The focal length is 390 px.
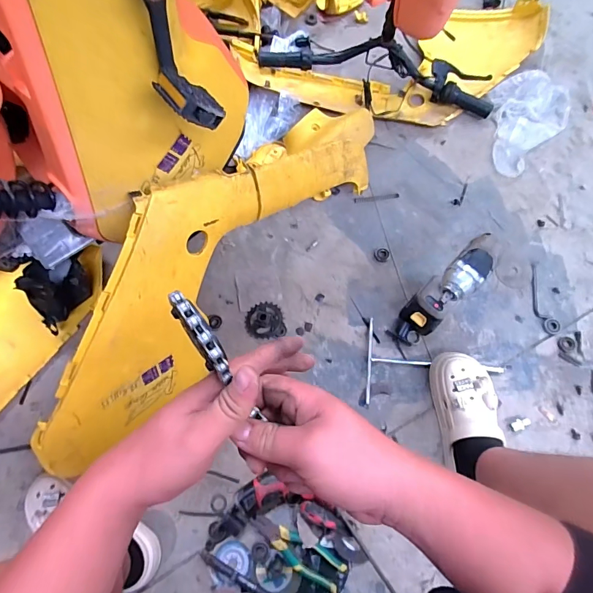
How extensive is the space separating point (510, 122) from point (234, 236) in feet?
2.686

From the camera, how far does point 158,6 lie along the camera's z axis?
1.257 feet

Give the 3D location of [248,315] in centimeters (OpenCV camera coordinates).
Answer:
(-11.2, 4.3, 91.3)

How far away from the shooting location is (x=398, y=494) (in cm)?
24.8

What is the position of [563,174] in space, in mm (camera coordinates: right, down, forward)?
(721, -329, 1060)

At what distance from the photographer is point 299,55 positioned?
3.585ft

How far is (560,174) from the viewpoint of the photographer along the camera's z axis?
1058mm

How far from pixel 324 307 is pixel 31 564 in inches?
28.79

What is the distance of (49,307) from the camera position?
0.833 meters

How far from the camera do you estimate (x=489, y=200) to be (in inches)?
40.01

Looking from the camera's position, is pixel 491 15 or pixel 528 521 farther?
pixel 491 15

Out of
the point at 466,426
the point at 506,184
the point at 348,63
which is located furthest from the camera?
the point at 348,63

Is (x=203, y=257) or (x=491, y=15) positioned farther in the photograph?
(x=491, y=15)

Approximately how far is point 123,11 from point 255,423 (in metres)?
0.409

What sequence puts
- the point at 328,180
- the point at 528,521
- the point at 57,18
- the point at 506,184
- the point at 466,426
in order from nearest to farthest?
the point at 528,521 < the point at 57,18 < the point at 466,426 < the point at 328,180 < the point at 506,184

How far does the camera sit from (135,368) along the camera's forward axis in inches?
25.42

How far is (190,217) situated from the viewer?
619 millimetres

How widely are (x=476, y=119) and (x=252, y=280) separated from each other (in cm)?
77.4

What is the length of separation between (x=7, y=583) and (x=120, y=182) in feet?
1.525

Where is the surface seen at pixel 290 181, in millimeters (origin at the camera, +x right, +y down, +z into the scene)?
(-11, -218, 739)

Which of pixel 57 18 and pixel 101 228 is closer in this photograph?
pixel 57 18

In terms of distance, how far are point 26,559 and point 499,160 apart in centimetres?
120.7

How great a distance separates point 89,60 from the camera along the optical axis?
0.402 m
